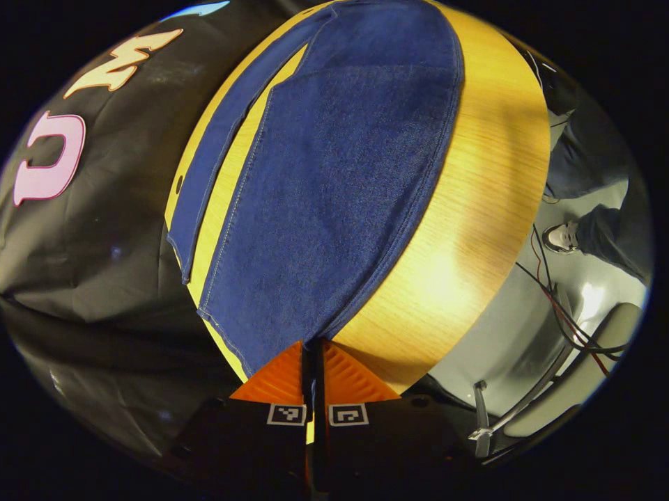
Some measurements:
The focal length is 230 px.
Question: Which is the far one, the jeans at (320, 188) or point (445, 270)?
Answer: Between the jeans at (320, 188) and point (445, 270), the greater distance from the camera belongs to the jeans at (320, 188).

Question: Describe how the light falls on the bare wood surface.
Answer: Bright, with a glare spot

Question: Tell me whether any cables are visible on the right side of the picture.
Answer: Yes, some dark and red cables are visible on the right.

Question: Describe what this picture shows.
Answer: A fisheye view shows a gripper with orange fingers at the edge of a wooden table with blue denim laid on it, with letters on a black backdrop to the left and a person's legs to the right.

